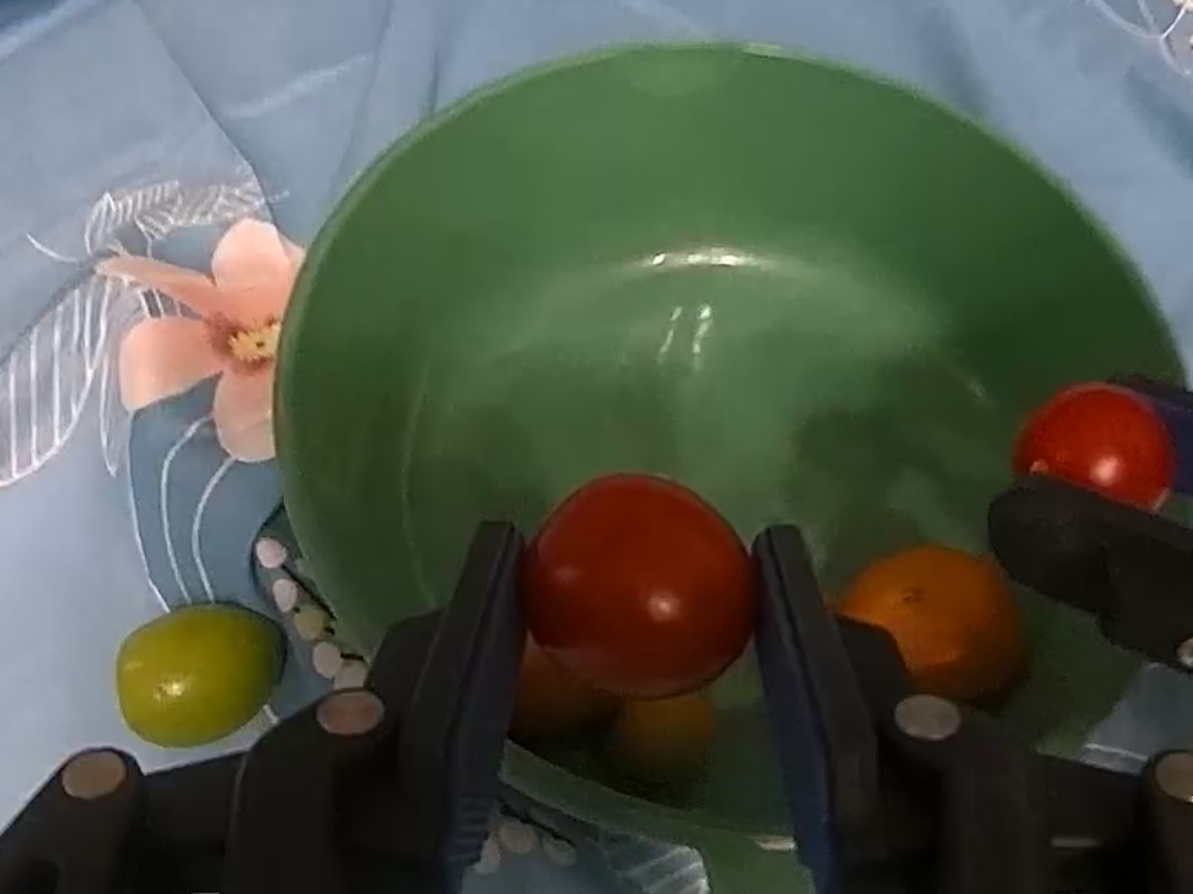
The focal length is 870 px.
Query: If the arm reached for the image centre instead of the green fruit located at (202, 669), which way would it be off from the green fruit located at (202, 669), right or left? Answer in JSON.
Result: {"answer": "right"}
Query: Working right-to-left across the frame, which of the red tomato located at (634, 579) and the green fruit located at (202, 669) gets handled last, the red tomato located at (634, 579) or the green fruit located at (202, 669)? Answer in JSON.
Result: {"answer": "the green fruit"}
